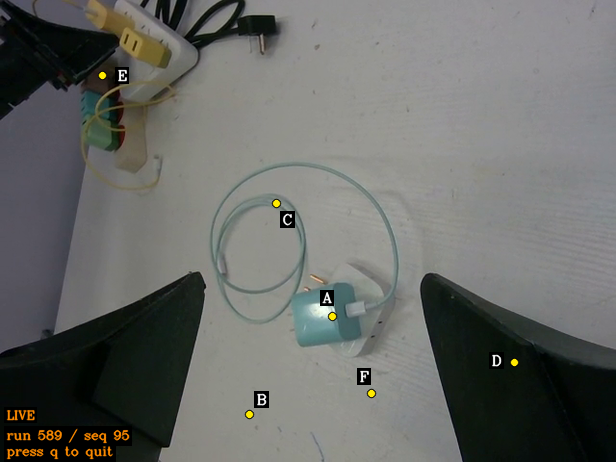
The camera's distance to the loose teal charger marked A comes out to 0.267 m.
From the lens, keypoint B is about 0.368 m away.
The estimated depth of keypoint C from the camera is 0.379 m.
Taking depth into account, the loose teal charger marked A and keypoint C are 0.152 m apart.
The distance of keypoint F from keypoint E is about 0.601 m.
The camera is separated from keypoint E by 0.581 m.
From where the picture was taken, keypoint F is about 0.289 m away.
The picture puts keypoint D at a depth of 0.080 m.
